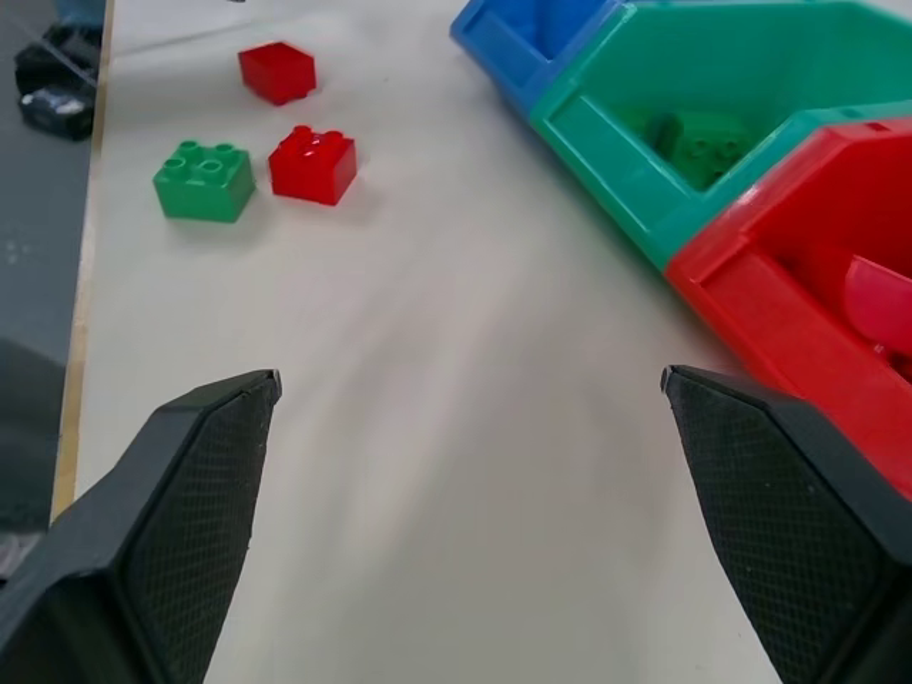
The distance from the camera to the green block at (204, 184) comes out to 9.2 inches.
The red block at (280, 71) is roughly 1.7 inches across.
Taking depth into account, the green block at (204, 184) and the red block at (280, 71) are 4.7 inches apart.
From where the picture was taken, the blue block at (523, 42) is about 11.6 inches away.
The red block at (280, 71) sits 12.5 inches from the camera.
